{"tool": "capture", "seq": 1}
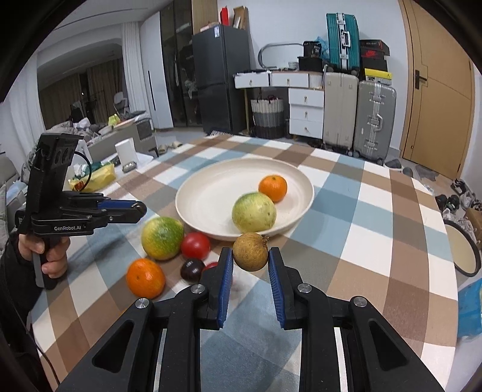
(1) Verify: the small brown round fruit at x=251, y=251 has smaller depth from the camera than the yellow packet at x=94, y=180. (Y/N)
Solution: Y
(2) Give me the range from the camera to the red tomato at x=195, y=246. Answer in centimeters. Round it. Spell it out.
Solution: eighteen centimetres
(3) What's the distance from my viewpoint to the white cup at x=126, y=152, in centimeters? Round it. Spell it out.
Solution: sixty-six centimetres
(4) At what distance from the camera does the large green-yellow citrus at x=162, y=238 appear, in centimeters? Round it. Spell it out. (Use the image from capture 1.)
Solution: seventeen centimetres
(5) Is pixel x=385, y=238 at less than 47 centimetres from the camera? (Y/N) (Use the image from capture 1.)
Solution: Y
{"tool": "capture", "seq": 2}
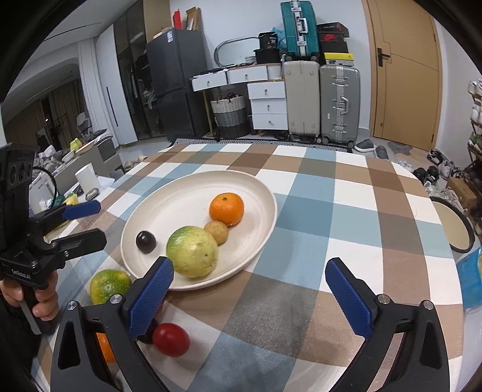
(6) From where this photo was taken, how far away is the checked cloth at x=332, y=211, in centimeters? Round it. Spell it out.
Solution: twenty-two centimetres
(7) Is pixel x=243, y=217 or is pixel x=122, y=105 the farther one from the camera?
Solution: pixel x=122, y=105
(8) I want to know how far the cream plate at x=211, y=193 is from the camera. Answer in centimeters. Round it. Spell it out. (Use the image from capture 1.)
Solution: thirty centimetres
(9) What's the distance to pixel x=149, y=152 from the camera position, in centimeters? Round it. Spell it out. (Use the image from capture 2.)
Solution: two hundred nine centimetres
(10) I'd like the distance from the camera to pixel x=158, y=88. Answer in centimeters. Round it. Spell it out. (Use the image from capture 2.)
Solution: one hundred sixty-eight centimetres
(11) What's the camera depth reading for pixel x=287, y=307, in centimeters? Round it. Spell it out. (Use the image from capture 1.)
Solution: seven centimetres
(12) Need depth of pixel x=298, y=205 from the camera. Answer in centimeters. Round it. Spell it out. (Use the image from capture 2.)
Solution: twenty-four centimetres
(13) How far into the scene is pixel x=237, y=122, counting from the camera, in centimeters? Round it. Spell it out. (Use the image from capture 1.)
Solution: two hundred nine centimetres
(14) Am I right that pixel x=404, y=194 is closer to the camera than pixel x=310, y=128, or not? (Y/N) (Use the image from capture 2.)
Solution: Y
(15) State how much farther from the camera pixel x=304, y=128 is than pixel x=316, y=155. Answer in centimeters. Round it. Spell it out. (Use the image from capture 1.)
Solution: one hundred twenty-three centimetres
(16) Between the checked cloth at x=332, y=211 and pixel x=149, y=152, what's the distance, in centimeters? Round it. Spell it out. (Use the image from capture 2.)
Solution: two hundred forty-five centimetres
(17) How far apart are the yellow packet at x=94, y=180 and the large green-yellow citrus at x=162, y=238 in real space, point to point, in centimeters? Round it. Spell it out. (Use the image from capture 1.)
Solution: sixty-four centimetres
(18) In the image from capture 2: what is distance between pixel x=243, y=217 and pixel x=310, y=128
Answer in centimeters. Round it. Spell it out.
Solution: one hundred fifty-six centimetres
